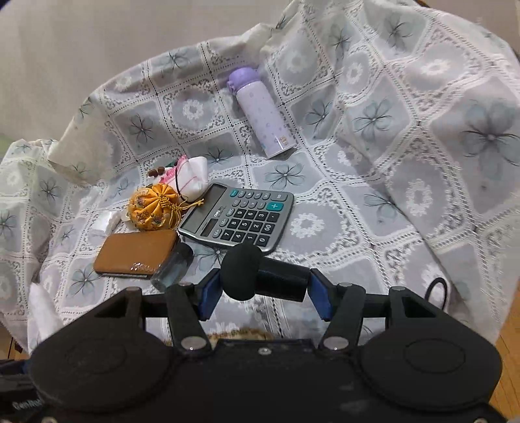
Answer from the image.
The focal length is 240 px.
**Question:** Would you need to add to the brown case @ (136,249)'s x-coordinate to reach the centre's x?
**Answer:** yes

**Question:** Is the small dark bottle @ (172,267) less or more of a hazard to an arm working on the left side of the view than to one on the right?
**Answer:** more

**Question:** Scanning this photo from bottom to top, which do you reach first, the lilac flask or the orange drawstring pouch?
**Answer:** the orange drawstring pouch

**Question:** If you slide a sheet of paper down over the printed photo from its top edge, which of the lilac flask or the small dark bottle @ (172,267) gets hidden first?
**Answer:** the lilac flask

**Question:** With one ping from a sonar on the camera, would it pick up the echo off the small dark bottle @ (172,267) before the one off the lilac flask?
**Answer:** yes

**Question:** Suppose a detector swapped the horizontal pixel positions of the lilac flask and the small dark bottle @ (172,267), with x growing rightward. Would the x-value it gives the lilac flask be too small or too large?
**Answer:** too small

